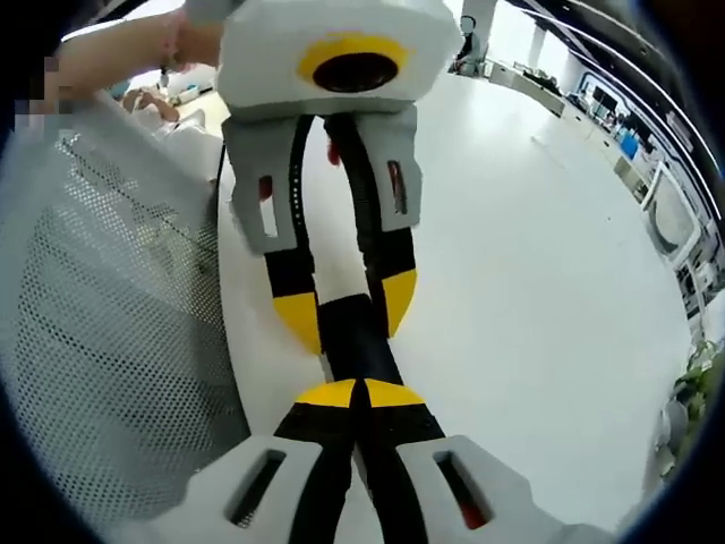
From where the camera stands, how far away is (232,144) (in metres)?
0.078

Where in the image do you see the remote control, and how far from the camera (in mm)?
(358,340), 138 mm

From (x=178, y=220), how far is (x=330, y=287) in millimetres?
150

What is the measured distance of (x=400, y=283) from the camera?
5.11 inches

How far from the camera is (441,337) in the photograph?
0.523ft

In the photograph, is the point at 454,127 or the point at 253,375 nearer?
the point at 253,375

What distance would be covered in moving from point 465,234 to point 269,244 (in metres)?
0.175

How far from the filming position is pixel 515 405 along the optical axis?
13.1 centimetres

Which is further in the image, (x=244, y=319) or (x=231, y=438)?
(x=244, y=319)

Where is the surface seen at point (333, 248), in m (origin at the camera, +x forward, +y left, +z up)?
(0.192, 0.021, 0.019)

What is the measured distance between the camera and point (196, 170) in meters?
0.199

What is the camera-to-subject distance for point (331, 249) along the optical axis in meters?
0.191

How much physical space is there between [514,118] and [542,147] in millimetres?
141

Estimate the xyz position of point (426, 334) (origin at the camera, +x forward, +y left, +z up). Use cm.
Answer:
(16.0, -4.7, -4.4)

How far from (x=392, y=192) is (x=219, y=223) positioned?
0.180m

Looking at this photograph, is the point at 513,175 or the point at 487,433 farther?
the point at 513,175

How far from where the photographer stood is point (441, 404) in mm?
136

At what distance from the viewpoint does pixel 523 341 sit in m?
0.156
